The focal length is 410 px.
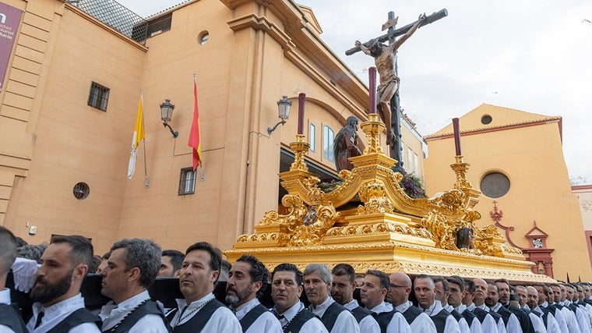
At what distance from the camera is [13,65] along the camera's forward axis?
8750mm

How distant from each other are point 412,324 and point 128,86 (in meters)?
10.4

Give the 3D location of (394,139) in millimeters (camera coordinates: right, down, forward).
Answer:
(1502, -416, 6188)

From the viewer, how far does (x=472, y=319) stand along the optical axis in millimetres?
3852

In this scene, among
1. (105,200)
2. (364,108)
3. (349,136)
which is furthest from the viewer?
(364,108)

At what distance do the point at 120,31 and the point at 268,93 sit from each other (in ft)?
16.9

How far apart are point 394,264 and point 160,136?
27.5 ft

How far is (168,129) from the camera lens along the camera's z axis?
1045 centimetres

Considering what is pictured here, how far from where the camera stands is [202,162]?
31.2ft

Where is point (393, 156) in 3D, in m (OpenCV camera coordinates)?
(1.53, -0.16, 6.37)

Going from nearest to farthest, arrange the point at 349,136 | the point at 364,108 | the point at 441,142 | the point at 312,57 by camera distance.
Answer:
1. the point at 349,136
2. the point at 312,57
3. the point at 364,108
4. the point at 441,142

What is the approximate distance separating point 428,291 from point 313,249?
1.32 m

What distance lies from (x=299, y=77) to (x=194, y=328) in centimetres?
1023

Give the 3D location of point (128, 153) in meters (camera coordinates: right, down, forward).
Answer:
(-4.53, -0.36, 10.95)

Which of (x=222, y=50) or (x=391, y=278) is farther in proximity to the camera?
(x=222, y=50)

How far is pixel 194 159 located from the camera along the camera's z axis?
9.05 metres

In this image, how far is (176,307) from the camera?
2.52m

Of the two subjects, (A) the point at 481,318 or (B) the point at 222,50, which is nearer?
(A) the point at 481,318

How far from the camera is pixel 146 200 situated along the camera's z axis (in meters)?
10.2

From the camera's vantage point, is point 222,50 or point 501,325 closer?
point 501,325

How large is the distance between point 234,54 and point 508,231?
16.2 meters

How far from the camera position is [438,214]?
16.7 feet

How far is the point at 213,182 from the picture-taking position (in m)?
9.27
